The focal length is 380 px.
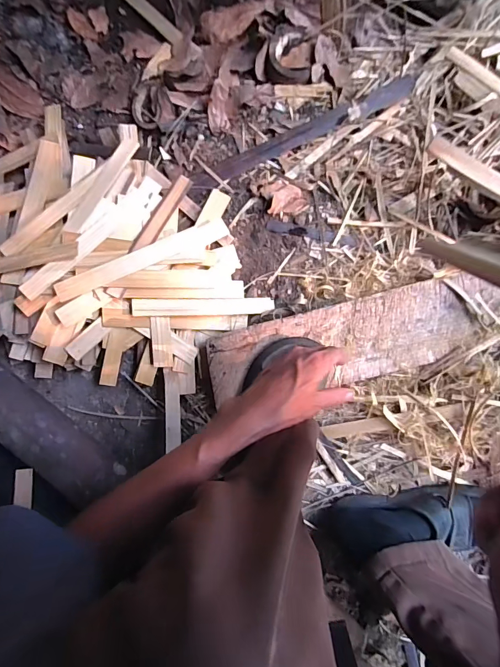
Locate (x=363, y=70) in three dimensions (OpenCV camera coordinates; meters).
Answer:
(0.181, -0.415, 0.642)

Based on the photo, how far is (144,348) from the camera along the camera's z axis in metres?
0.602

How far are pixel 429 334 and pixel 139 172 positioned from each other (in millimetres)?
504

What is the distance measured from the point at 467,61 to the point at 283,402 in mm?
424

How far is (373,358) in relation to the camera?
1.849 feet

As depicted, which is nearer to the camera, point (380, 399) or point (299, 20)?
point (380, 399)

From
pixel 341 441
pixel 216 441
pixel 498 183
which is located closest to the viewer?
pixel 216 441

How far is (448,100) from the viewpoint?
0.615 metres

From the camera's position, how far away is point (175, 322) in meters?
0.592

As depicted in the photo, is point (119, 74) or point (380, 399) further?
point (119, 74)

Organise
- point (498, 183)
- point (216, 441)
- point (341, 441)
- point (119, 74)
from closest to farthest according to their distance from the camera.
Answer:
point (216, 441) < point (498, 183) < point (341, 441) < point (119, 74)

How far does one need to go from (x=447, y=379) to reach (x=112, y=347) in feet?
1.634

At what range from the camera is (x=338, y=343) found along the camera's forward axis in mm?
570

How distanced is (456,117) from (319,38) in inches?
9.79

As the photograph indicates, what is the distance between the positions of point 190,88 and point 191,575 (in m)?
0.713

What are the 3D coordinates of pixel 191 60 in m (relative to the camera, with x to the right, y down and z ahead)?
(-0.097, -0.447, 0.660)

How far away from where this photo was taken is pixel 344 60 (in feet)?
2.122

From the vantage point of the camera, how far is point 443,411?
545 millimetres

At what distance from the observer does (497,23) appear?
59.0 centimetres

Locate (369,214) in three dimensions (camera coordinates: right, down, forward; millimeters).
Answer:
(185, -182, 607)

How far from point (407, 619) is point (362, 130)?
2.287ft

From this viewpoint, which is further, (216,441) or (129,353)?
(129,353)

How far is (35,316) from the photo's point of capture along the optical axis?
0.544 meters
